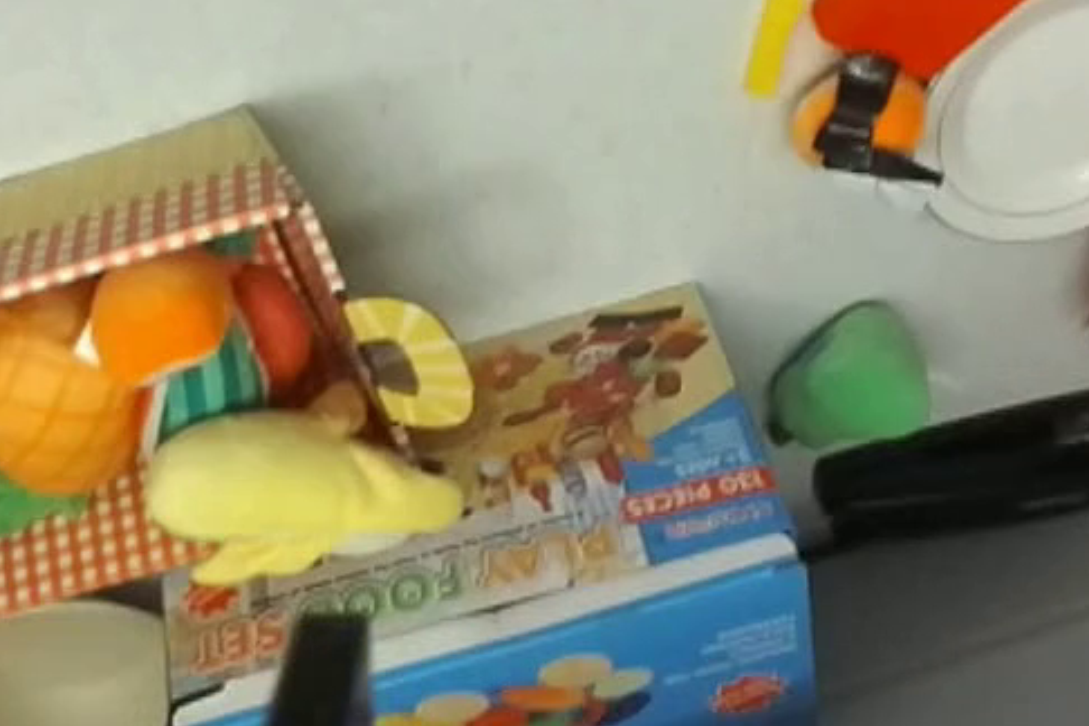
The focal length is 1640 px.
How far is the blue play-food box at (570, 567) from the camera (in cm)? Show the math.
True span ~ 27.5 cm
Endpoints: (177, 671), (786, 511)
Span in the image = sqrt((786 - 177)**2 + (671 - 511)**2) = 630 px
Depth = focal length * true span / span in the image = 1640 * 27.5 / 630 = 71.6 cm
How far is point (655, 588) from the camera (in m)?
0.70
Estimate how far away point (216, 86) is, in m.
0.67
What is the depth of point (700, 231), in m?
0.77
